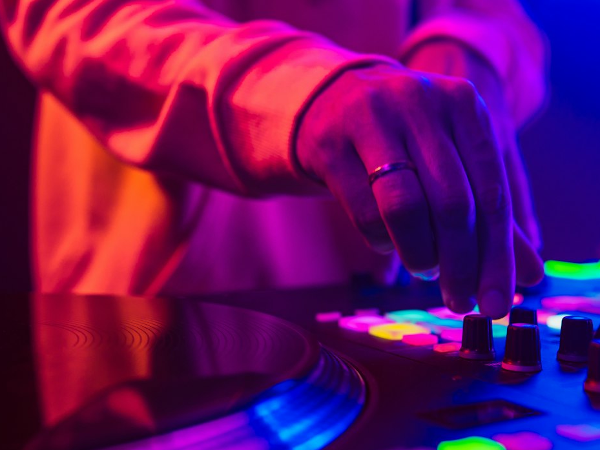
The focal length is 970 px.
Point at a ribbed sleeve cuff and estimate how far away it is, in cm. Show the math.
Position in the image: (279, 112)
Edge pixels: (241, 187), (318, 44)
Span in the image = √((318 - 241)² + (187 - 44)²) = 162 px
True span ≈ 9.1 cm
Distance from the camera = focal length × true span / span in the image = 970 × 9.1 / 162 = 54.5 cm
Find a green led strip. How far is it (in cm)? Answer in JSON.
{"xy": [583, 268], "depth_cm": 77.0}
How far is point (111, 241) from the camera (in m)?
0.856
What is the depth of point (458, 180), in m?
0.459
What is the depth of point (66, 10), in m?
0.687
